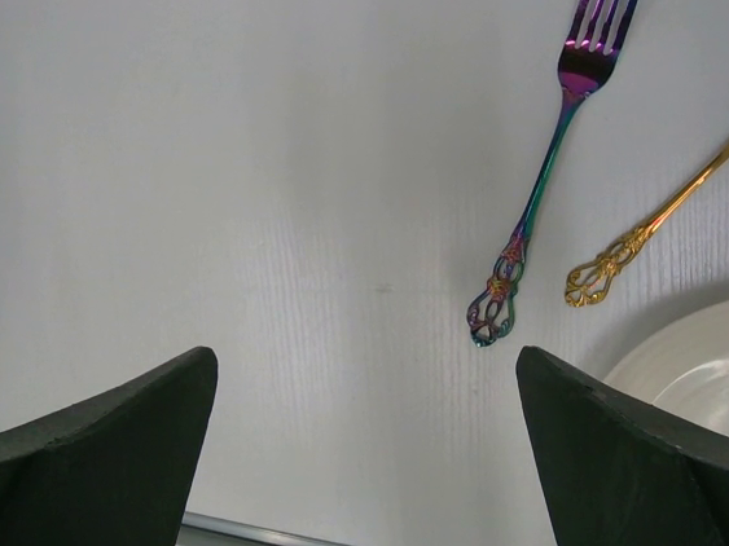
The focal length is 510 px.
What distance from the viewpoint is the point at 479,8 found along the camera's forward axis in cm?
26.2

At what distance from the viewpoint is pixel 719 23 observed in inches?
8.82

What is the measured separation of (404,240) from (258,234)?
96 millimetres

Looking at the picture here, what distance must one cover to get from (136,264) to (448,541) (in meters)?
0.281

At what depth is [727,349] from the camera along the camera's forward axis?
0.735 feet

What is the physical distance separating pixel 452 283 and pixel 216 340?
0.550 feet

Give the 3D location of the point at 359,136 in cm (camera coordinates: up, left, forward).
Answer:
(7.8, 0.3, 29.2)

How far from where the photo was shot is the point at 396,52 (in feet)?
0.918

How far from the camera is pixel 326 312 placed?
1.028ft

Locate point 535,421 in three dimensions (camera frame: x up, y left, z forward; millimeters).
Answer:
(-39, -46, 133)

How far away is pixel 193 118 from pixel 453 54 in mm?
170

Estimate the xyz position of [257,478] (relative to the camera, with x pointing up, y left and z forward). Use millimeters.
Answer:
(-143, 75, 351)

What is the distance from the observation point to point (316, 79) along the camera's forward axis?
0.976ft

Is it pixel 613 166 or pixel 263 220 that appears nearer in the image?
pixel 613 166

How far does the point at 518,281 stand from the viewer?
0.269 m

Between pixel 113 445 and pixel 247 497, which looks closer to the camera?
pixel 113 445

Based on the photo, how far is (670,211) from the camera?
237 mm

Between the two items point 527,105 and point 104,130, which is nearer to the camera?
point 527,105

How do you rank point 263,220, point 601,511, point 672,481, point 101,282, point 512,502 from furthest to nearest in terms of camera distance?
point 101,282
point 263,220
point 512,502
point 601,511
point 672,481

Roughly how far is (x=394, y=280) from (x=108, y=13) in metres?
0.269

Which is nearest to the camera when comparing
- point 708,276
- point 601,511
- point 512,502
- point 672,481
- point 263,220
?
point 672,481

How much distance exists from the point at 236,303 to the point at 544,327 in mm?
194

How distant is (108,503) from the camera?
0.089 m
